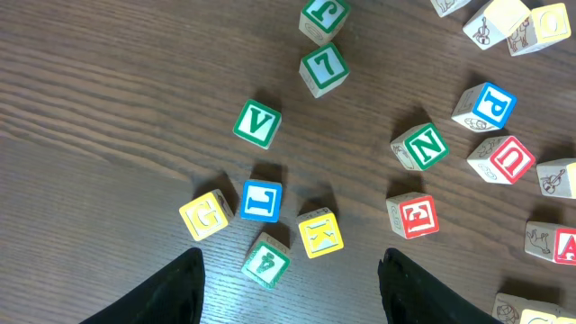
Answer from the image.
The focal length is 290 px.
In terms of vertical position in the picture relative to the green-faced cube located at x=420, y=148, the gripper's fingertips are further down.
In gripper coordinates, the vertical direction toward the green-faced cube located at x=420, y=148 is down.
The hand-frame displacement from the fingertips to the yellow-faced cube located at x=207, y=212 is 6 centimeters left, 7 centimeters down and 12 centimeters forward.
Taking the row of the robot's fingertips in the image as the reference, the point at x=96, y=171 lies above it.
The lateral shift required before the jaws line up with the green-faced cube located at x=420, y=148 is 11 centimeters right.
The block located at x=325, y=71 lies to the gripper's right.
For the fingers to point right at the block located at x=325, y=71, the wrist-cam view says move up.
